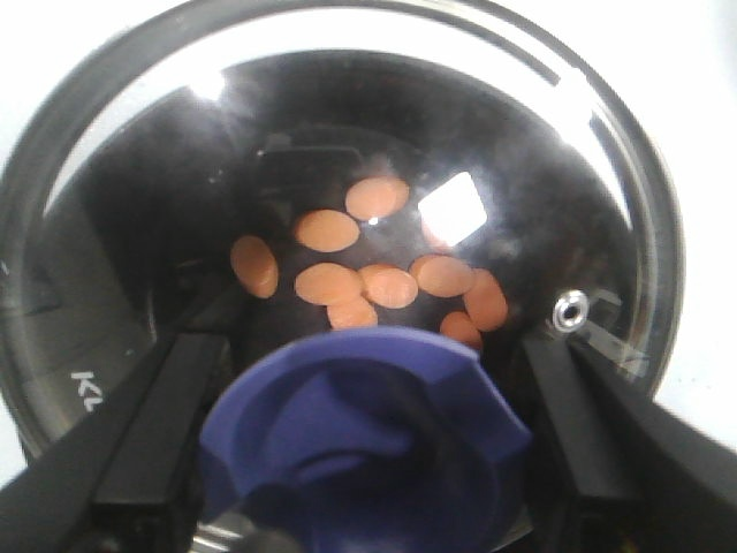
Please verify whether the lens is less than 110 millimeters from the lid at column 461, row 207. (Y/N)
N
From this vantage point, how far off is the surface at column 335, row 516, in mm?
101 millimeters
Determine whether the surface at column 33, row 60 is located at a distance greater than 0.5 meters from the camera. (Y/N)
N
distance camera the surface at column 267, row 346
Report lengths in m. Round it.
0.22 meters
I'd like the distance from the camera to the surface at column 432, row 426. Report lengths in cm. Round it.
10 centimeters
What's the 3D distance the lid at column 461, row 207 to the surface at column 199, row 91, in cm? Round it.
11 centimeters
